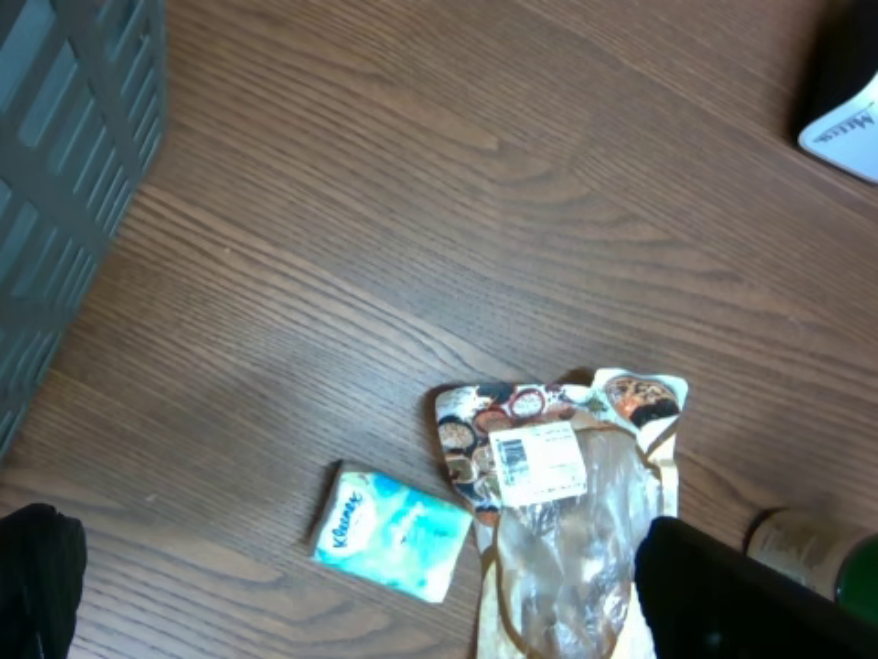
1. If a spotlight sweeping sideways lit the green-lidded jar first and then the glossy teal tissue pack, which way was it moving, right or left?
left
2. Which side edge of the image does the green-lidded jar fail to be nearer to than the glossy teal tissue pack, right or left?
left
